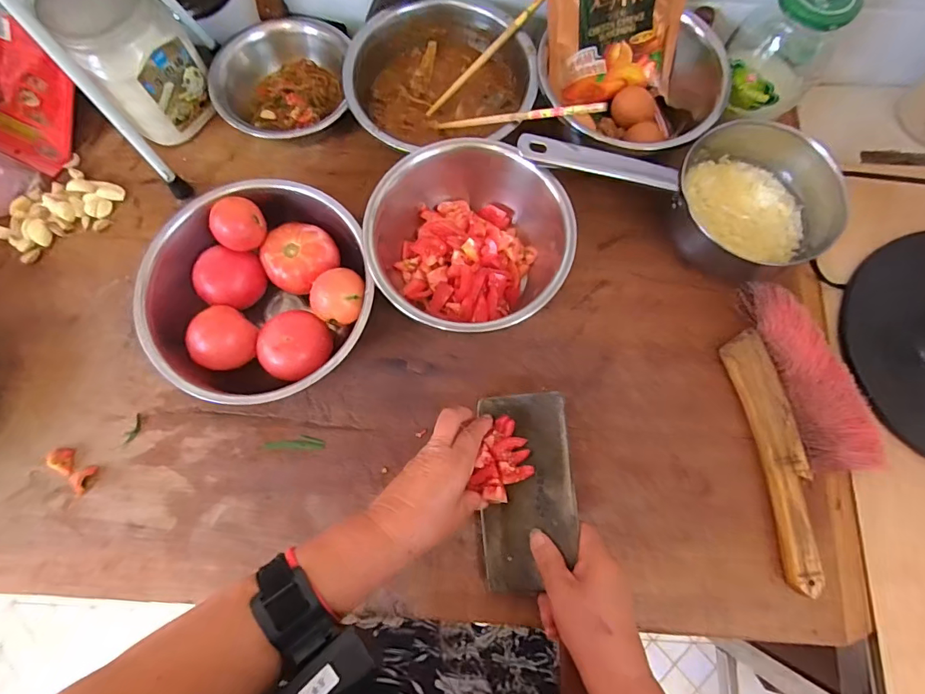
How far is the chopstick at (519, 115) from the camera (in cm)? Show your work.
Edge pixels: (433, 127), (608, 106)
Actual size parallel to the image plane ≈ 17.7 cm
Size in pixels = sqrt((608 - 433)^2 + (127 - 106)^2) = 176 px
Focal length ≈ 450 px
Distance = focal length * actual size / size in pixels = 450 * 17.7 / 176 = 45.3 cm
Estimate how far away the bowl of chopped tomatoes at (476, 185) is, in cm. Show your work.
Edge pixels: (361, 229), (578, 231)
Actual size parallel to the image plane ≈ 22.0 cm
Size in pixels = sqrt((578 - 361)^2 + (231 - 229)^2) = 217 px
Distance = focal length * actual size / size in pixels = 450 * 22.0 / 217 = 45.6 cm
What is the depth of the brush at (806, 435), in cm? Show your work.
Edge pixels: (741, 292), (821, 572)
Actual size parallel to the image plane ≈ 28.9 cm
Size in pixels = sqrt((821 - 741)^2 + (572 - 292)^2) = 291 px
Distance = focal length * actual size / size in pixels = 450 * 28.9 / 291 = 44.7 cm
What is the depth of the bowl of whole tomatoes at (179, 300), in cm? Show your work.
Edge pixels: (132, 296), (375, 294)
Actual size parallel to the image plane ≈ 24.2 cm
Size in pixels = sqrt((375 - 132)^2 + (296 - 294)^2) = 243 px
Distance = focal length * actual size / size in pixels = 450 * 24.2 / 243 = 44.8 cm
